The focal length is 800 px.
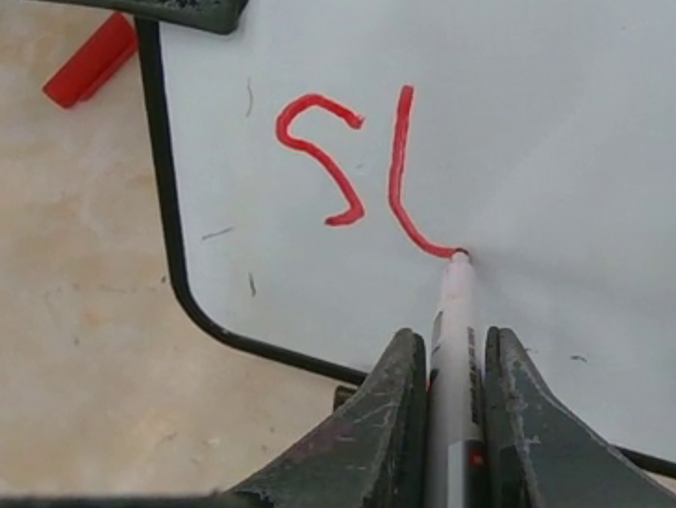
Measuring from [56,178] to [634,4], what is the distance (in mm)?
229

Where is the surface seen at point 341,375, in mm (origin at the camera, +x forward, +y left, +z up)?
(241, -2, -36)

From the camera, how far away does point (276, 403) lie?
265mm

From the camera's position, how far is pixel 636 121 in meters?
0.162

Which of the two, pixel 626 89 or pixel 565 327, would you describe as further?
pixel 565 327

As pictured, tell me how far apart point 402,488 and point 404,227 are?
0.123 metres

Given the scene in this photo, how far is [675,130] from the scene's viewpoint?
0.522ft

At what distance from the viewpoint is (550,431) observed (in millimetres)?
92

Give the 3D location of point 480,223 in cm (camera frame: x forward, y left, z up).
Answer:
(19.3, -3.5, 0.7)

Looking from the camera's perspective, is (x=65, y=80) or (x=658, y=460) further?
(x=65, y=80)

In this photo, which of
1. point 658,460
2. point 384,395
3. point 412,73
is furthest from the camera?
point 658,460

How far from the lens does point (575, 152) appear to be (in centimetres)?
17.2

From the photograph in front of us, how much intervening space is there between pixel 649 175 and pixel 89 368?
0.197 metres

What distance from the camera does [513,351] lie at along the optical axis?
0.403 ft

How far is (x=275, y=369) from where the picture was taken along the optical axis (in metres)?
0.269

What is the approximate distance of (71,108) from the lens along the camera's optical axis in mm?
324

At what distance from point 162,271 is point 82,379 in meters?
0.043

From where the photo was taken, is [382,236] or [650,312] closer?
[650,312]

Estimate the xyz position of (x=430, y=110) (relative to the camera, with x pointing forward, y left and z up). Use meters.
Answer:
(0.183, -0.022, 0.033)

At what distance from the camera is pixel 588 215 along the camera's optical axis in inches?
7.05

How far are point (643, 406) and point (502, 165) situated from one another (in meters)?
0.076

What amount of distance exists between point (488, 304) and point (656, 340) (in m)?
0.044

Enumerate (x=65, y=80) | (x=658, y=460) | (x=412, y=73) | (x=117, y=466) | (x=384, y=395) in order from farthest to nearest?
(x=65, y=80) > (x=117, y=466) > (x=658, y=460) > (x=412, y=73) > (x=384, y=395)
